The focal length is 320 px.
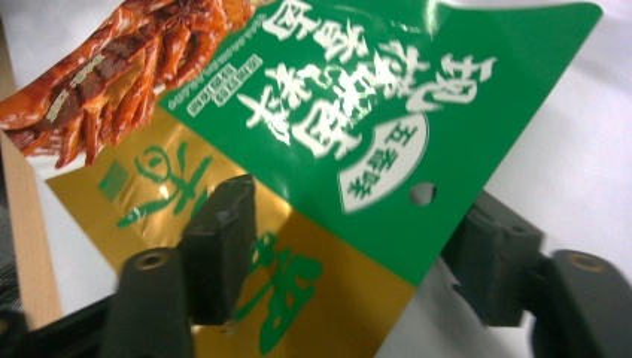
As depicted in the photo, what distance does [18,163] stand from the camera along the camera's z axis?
0.601 ft

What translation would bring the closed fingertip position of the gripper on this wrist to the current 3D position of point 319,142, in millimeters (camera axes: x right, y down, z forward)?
(-7, -22, 9)

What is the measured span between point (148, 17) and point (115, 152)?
83 millimetres

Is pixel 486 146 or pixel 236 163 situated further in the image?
pixel 236 163

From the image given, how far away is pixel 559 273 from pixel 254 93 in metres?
0.115

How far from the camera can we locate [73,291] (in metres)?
0.126

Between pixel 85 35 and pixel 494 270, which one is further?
pixel 85 35

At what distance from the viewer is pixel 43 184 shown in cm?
15.4

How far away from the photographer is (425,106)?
11.6cm

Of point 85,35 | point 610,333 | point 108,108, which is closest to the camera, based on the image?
point 610,333

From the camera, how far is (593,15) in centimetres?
10.3

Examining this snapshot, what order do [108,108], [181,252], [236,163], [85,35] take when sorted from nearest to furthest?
[181,252]
[236,163]
[108,108]
[85,35]

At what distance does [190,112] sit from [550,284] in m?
0.132

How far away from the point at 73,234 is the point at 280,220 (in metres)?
0.096

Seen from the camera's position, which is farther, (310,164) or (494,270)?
(310,164)

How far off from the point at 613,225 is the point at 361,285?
0.277 feet

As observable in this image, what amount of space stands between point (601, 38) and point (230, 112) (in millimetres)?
155

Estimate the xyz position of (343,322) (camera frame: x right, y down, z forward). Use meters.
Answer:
(0.008, 0.038, 0.087)

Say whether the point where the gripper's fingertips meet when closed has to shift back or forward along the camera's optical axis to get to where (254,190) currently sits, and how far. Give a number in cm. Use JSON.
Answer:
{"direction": "back", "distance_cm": 2.1}

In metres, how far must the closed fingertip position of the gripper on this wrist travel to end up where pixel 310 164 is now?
0.018

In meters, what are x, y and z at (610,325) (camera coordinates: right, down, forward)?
(0.045, 0.022, 0.049)

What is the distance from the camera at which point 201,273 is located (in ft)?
0.231

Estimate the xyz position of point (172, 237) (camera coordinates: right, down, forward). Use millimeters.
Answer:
(-53, 22, 120)

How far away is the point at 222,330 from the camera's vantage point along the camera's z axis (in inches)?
3.59

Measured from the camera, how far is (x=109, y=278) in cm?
12.6

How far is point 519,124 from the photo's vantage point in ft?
0.325

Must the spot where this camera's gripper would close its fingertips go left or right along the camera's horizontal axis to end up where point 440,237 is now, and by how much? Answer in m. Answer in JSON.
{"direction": "right", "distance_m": 0.021}
